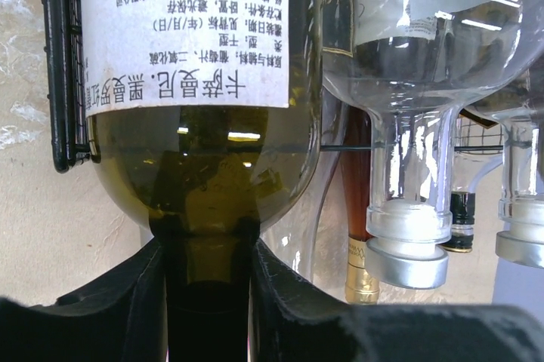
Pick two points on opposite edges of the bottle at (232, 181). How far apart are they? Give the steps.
True span ≈ 6.7 cm
Endpoints: (100, 181), (308, 181)
Apparent span = 308 - 100 = 208 px
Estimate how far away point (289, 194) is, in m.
0.106
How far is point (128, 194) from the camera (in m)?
0.098
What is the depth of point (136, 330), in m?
0.076
